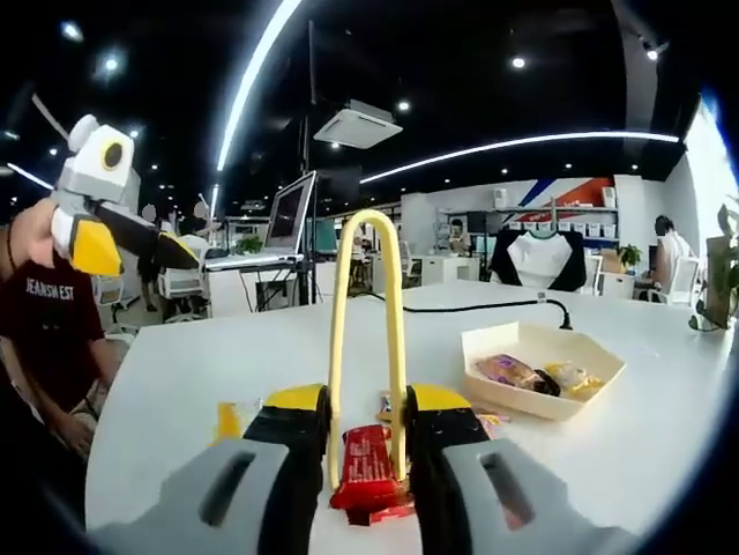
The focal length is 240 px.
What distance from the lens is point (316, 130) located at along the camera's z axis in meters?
3.005

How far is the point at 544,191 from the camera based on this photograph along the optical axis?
381.0 centimetres

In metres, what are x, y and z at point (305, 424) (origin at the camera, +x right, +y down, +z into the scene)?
(-0.020, 0.049, 0.068)

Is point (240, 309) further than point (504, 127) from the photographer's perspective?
No

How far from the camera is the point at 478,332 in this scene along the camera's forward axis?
0.957ft

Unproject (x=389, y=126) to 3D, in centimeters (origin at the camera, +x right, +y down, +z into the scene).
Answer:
(30.1, -194.4, 272.8)

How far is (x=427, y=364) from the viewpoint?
10.92 inches

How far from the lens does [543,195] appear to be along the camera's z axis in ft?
12.600

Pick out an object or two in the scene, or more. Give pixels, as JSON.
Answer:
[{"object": "pale container", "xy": [540, 364]}, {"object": "red wrapped snack", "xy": [367, 468]}]

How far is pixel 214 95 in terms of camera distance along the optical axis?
1865mm

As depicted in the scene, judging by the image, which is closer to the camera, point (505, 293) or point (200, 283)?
point (505, 293)

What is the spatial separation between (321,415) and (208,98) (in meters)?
3.460

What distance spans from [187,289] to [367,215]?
9.101 ft

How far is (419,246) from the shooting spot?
5592 millimetres

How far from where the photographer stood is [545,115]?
211.0cm

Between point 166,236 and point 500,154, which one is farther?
point 500,154

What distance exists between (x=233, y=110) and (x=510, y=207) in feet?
16.605

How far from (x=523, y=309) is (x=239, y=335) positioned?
615mm
